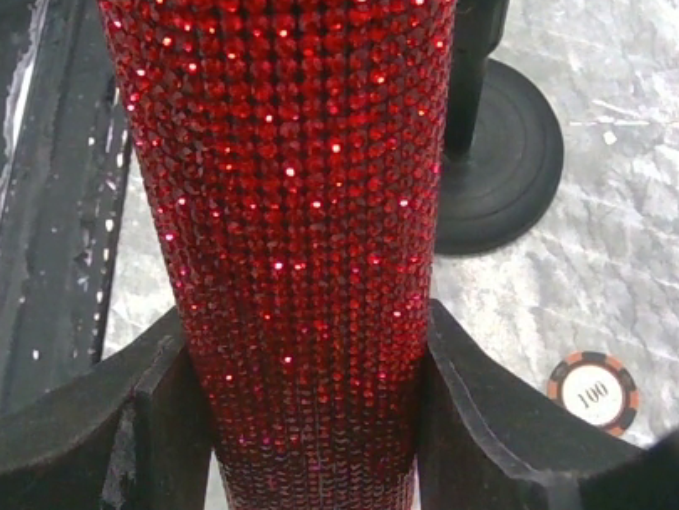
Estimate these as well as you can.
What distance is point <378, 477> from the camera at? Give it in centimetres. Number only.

11.9

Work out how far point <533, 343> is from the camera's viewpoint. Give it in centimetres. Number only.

34.4

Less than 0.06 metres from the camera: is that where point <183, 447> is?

No.

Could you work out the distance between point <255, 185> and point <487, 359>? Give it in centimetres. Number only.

4.8

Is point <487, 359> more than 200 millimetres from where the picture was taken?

No.

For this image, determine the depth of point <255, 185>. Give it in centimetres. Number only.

7.6

